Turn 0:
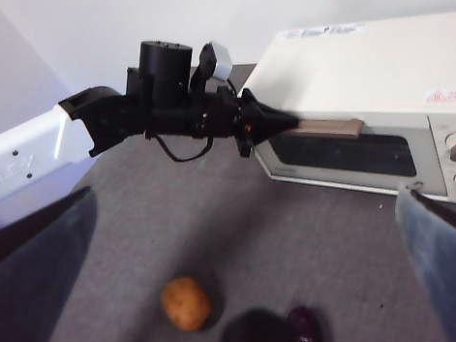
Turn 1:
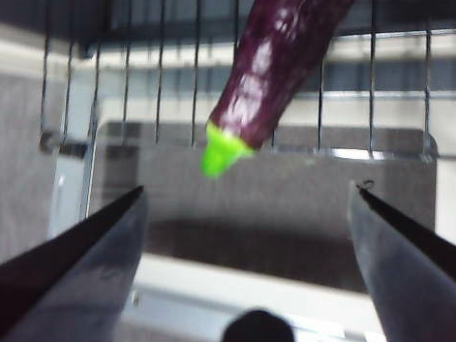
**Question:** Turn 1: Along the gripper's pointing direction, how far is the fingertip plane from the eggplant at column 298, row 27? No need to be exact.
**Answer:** That'd be 66 mm.

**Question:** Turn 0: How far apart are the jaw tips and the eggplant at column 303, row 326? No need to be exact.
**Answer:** approx 42 mm

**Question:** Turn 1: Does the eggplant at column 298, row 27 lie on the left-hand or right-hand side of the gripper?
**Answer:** Right, judging by the image.

